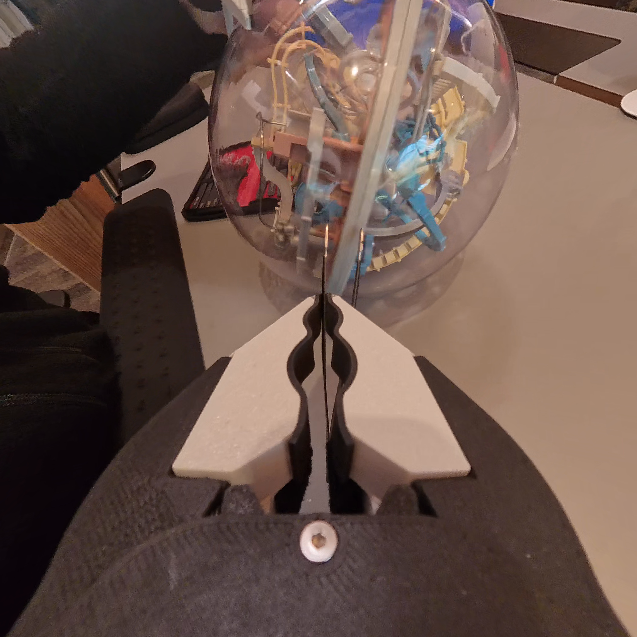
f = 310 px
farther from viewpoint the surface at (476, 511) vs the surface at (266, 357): The surface at (266, 357)
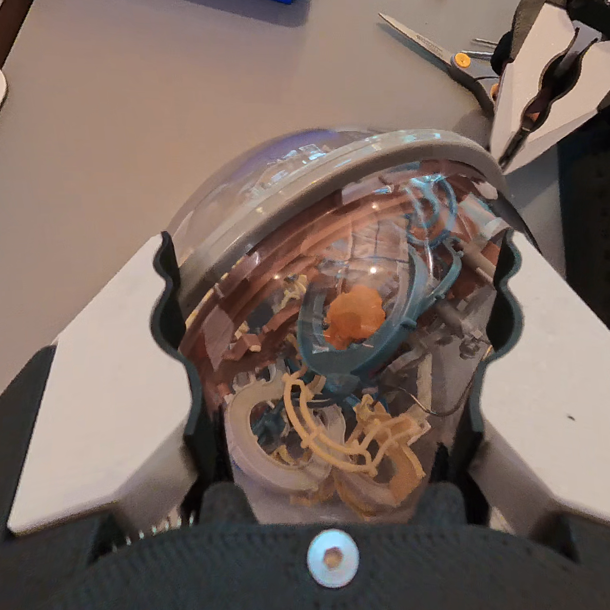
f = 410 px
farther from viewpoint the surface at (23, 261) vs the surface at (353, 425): The surface at (23, 261)
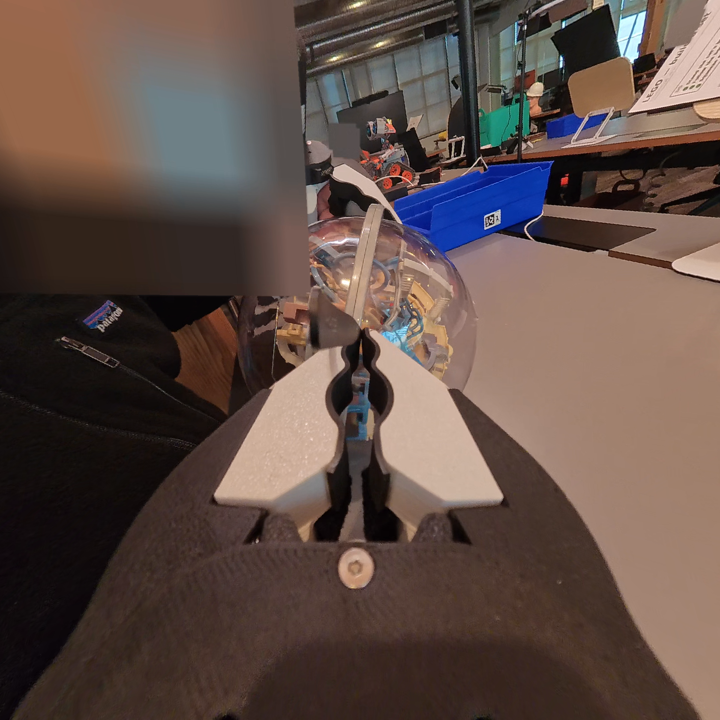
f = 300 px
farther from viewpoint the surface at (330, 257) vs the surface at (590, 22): The surface at (590, 22)
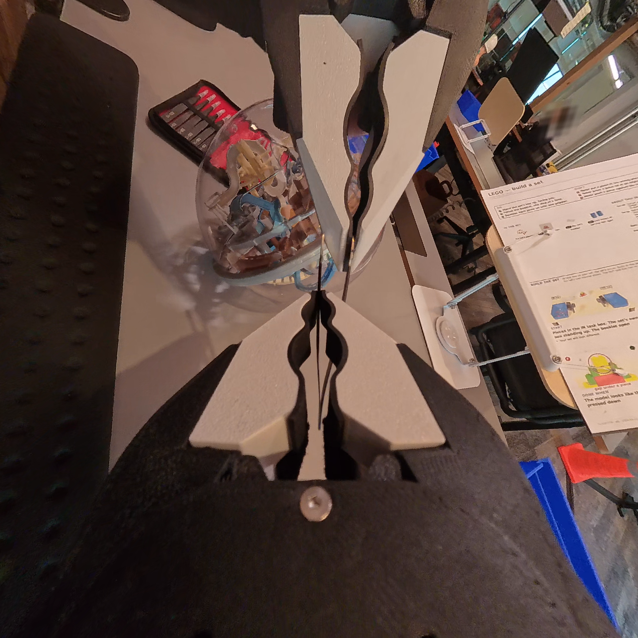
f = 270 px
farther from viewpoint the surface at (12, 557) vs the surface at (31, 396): The surface at (31, 396)
